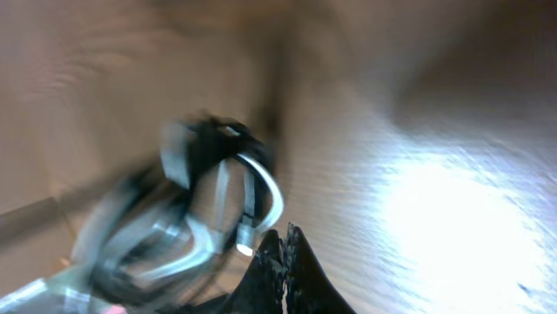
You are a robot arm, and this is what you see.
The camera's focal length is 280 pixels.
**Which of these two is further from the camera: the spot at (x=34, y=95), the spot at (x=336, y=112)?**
spot at (x=34, y=95)

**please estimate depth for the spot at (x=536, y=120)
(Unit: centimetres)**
8.9

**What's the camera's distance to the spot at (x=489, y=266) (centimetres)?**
11.3

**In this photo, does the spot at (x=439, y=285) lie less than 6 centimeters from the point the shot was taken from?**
no

